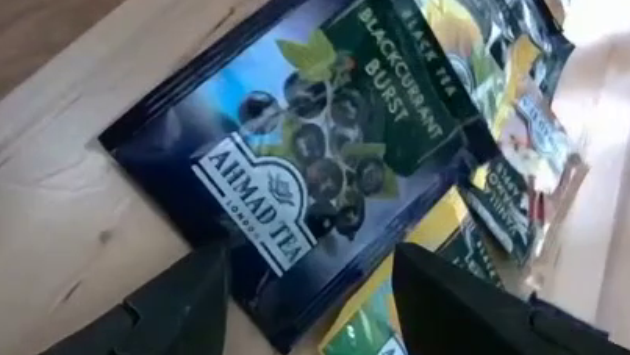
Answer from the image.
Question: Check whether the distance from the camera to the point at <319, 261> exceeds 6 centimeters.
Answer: Yep.

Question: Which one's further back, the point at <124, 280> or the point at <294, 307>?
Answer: The point at <294, 307>.

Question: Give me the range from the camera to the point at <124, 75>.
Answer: Roughly 9.6 centimeters.

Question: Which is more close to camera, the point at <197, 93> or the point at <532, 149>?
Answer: The point at <197, 93>.

